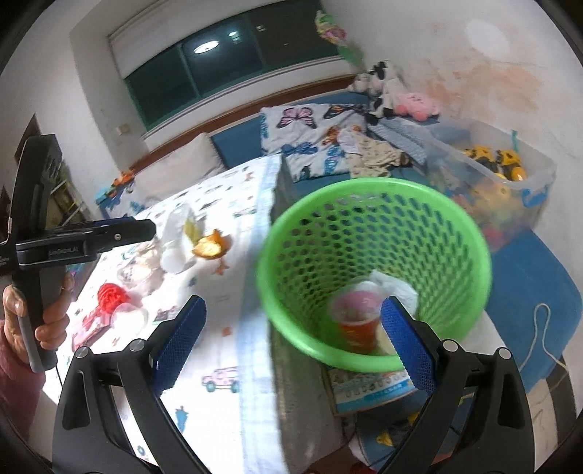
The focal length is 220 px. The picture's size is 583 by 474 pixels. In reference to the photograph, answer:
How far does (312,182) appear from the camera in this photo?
1.066 metres

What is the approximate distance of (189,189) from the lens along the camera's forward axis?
63.6 cm

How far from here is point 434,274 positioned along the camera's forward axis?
0.987 feet

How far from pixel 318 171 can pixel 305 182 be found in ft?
0.275

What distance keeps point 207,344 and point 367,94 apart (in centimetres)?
141.2

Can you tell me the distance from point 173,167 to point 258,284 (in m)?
1.232

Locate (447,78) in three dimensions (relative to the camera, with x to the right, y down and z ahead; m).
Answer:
(0.645, -0.653, 0.594)

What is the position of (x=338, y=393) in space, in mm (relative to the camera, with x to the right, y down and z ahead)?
(81, 282, 322)

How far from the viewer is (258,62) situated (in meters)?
1.588

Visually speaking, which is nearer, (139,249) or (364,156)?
(139,249)

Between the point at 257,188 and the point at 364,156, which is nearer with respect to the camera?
the point at 257,188

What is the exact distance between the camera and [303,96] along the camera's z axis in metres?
1.366

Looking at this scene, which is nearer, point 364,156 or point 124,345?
point 124,345

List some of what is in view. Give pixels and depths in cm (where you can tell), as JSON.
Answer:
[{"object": "clear toy bin", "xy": [491, 175]}, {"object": "red cup", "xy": [359, 321]}, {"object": "green mesh basket", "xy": [371, 263]}, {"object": "booklet", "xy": [371, 390], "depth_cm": 30.7}, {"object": "clear cup", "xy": [127, 317]}]

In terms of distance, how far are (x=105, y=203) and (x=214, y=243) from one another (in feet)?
5.790

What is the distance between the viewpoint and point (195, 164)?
117.2 centimetres

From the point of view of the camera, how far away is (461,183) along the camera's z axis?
0.493 meters

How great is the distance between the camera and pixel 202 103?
1665mm
